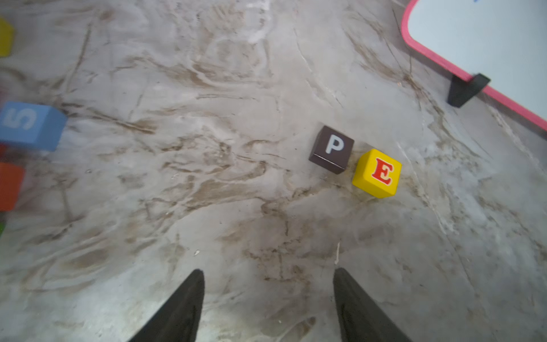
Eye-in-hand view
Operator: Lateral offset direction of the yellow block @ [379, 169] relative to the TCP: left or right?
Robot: Right.
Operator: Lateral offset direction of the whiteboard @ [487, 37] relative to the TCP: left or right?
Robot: Right.
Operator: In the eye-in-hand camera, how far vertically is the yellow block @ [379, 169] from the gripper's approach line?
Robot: Up 1.7 centimetres.
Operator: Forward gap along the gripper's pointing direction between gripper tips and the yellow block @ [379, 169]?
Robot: 8.1 centimetres.
